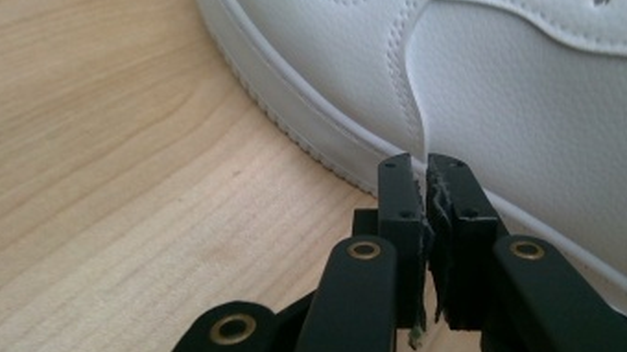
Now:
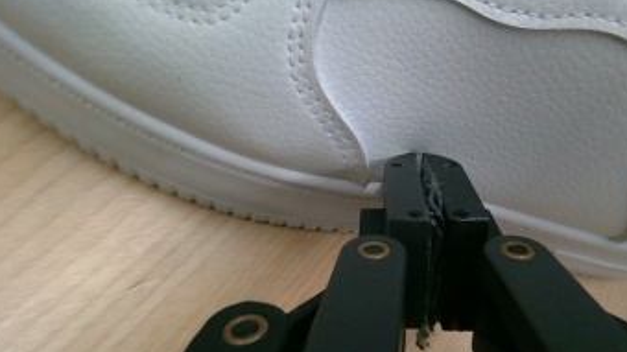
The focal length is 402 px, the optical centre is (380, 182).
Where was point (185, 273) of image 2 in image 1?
hidden
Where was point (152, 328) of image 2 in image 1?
hidden
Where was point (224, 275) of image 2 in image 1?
hidden
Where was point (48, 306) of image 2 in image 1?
[309, 208]
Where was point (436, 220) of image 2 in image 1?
on the gripper
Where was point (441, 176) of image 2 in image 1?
on the gripper
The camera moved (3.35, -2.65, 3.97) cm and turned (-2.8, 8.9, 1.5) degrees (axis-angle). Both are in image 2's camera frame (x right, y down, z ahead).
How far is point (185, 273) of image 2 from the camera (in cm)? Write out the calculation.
Same point in image 1: hidden, so can't triangulate
Estimated depth ≈ 10.8 cm
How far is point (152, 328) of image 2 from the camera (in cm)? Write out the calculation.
Same point in image 1: hidden, so can't triangulate
Estimated depth ≈ 10.1 cm
